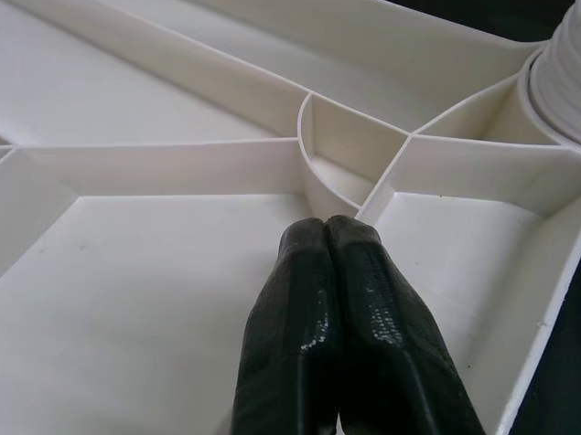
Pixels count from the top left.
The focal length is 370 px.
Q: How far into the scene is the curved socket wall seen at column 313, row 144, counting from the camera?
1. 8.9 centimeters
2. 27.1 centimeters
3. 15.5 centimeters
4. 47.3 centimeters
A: 3
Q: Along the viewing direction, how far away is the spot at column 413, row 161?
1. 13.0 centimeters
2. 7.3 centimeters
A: 1
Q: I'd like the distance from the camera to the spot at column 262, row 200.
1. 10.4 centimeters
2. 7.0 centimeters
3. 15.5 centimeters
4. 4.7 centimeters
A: 3
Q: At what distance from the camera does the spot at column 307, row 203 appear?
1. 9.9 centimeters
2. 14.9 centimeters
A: 2
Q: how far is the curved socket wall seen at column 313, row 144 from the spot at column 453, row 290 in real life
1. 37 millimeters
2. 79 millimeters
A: 2
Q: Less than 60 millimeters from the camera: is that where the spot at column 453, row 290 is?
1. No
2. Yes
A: 1
